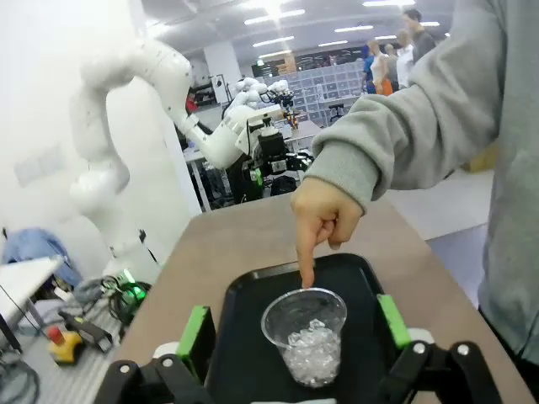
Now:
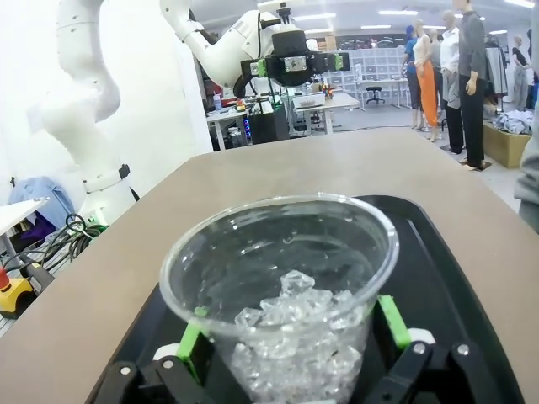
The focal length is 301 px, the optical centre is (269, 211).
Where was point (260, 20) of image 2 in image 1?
[249, 126]
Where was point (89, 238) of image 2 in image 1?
[121, 293]
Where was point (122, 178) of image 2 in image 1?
[142, 242]
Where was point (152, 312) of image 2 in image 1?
[218, 344]
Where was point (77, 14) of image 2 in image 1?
[90, 110]
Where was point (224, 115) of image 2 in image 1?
[199, 153]
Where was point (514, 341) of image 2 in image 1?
hidden
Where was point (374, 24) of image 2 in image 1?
[331, 41]
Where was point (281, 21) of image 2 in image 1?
[264, 125]
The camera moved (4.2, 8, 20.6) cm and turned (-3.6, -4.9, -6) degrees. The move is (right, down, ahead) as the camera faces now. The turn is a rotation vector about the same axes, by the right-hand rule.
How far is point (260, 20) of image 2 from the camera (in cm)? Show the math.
Match in image 1: (249, 126)
Lens distortion: too large to triangulate
Depth ~ 42.2 cm
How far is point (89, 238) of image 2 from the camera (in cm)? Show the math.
Match in image 1: (121, 293)
Lens distortion: too large to triangulate
Depth ~ 60.0 cm
